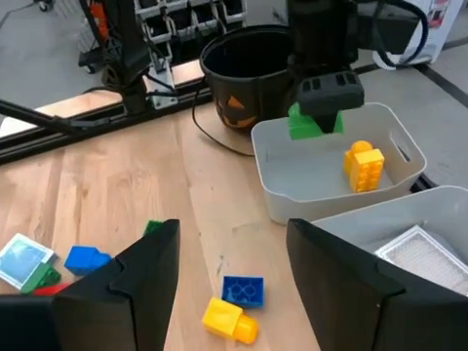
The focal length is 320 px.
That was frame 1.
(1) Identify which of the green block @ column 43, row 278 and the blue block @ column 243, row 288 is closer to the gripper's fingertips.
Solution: The blue block.
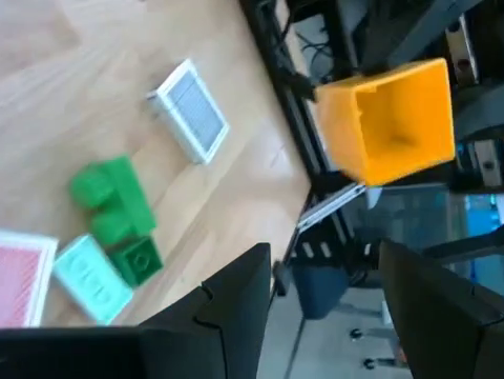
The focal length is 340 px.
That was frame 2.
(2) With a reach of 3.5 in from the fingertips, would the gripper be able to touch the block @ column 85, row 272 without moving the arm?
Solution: No.
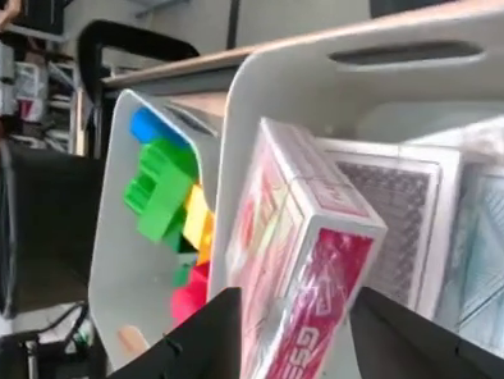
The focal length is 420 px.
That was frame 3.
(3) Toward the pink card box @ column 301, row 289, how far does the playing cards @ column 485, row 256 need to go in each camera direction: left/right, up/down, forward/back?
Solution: 2.5 in to the left / 0.3 in down / 1.2 in back.
